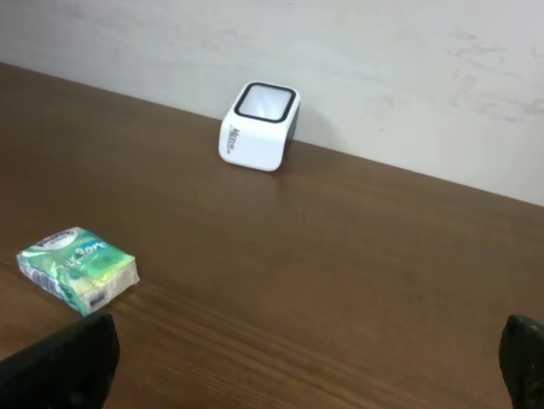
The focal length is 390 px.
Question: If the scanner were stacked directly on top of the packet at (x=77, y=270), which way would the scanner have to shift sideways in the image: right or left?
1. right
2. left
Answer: 2

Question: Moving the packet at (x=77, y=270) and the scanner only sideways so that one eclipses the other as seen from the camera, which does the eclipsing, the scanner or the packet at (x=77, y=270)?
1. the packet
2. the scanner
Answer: 1

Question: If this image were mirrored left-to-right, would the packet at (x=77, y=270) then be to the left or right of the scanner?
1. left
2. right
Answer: 2

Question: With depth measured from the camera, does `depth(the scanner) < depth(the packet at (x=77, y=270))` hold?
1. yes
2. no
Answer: 2

